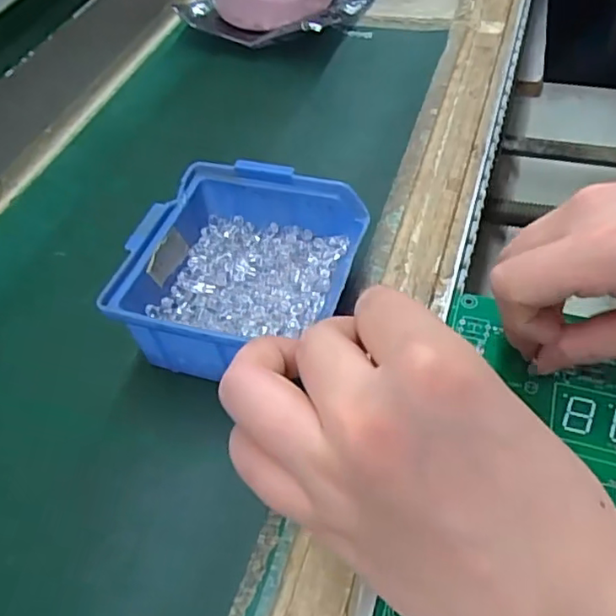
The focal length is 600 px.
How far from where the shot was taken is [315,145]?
394 mm

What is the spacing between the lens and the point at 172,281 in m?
0.30

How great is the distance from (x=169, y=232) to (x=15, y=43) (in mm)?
2153

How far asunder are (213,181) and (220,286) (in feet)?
0.18

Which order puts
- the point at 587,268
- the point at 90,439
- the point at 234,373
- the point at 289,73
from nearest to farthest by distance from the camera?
the point at 234,373, the point at 587,268, the point at 90,439, the point at 289,73

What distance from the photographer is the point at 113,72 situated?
461 millimetres

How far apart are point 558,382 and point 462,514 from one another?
15.8 centimetres

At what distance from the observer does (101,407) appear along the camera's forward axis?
0.28m

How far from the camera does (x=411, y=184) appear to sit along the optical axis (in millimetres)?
357

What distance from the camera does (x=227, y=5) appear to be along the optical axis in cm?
48.0

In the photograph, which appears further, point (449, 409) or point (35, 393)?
point (35, 393)

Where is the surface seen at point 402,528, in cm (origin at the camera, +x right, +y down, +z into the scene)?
(2.3, 5.4, 14.7)

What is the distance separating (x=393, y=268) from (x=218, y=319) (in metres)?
0.10

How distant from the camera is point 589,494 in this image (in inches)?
5.95

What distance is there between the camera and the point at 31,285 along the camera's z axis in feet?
1.11

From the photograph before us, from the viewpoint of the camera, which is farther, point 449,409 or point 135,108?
point 135,108

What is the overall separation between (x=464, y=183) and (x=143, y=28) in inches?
11.40

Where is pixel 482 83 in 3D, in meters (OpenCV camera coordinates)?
(0.121, -0.156, 0.416)

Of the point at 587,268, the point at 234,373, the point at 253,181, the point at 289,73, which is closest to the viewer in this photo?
the point at 234,373

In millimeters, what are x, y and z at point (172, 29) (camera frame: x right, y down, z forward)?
(-112, -230, 496)

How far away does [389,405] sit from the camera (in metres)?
0.15

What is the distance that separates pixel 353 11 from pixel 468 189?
223 mm

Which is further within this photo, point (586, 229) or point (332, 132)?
point (332, 132)
